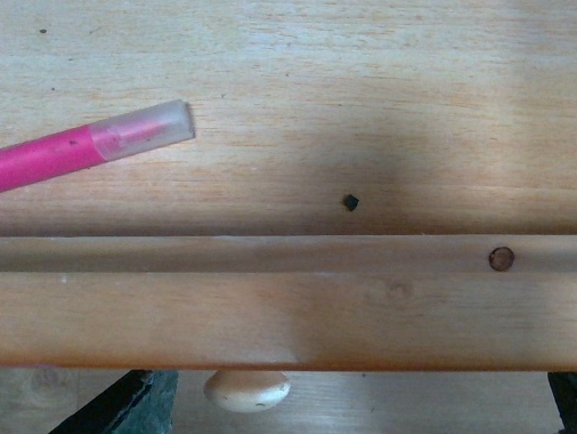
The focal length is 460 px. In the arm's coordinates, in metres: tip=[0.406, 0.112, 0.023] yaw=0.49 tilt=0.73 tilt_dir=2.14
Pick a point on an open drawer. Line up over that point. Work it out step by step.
Open drawer: at (316, 305)
Spot straight below the gripper: (352, 355)
Offset right in the picture ~ -0.007 m
Offset up in the picture ~ 0.007 m
Picture right, in the arm's axes = (cos(yaw), sin(yaw)) = (cos(0.49), sin(0.49)) = (0.882, 0.471)
Picture up, in the arm's axes = (-sin(yaw), cos(yaw)) = (-0.471, 0.882)
Move = offset right * picture right + offset up * picture up = -0.007 * (0.882, 0.471) + 0.007 * (-0.471, 0.882) = (-0.009, 0.003) m
New position = tip + move = (0.406, 0.112) + (-0.009, 0.003) = (0.397, 0.115) m
Distance to move = sqrt((-0.009)**2 + 0.003**2) = 0.009 m
Lined up already (within 0.02 m)? 0.009 < 0.02, so yes
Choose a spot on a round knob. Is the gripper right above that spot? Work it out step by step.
Round knob: at (249, 390)
Spot straight below the gripper: (352, 355)
Offset right in the picture ~ -0.028 m
Offset up in the picture ~ -0.010 m
Picture right, in the arm's axes = (cos(yaw), sin(yaw)) = (cos(0.49), sin(0.49)) = (0.882, 0.471)
Picture up, in the arm's axes = (-sin(yaw), cos(yaw)) = (-0.471, 0.882)
Move = offset right * picture right + offset up * picture up = -0.028 * (0.882, 0.471) + (-0.010) * (-0.471, 0.882) = (-0.020, -0.022) m
New position = tip + move = (0.406, 0.112) + (-0.020, -0.022) = (0.386, 0.090) m
Distance to move = sqrt((-0.020)**2 + (-0.022)**2) = 0.030 m
Lined up (within 0.02 m)? 0.030 >= 0.02, so no
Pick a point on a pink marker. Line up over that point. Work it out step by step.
Pink marker: at (66, 153)
Spot straight below the gripper: (352, 355)
Offset right in the picture ~ -0.100 m
Offset up in the picture ~ 0.067 m
Picture right, in the arm's axes = (cos(yaw), sin(yaw)) = (cos(0.49), sin(0.49)) = (0.882, 0.471)
Picture up, in the arm's axes = (-sin(yaw), cos(yaw)) = (-0.471, 0.882)
Move = offset right * picture right + offset up * picture up = -0.100 * (0.882, 0.471) + 0.067 * (-0.471, 0.882) = (-0.120, 0.012) m
New position = tip + move = (0.406, 0.112) + (-0.120, 0.012) = (0.286, 0.124) m
Distance to move = sqrt((-0.120)**2 + 0.012**2) = 0.121 m
Lined up already (within 0.02 m)? 0.121 >= 0.02, so no
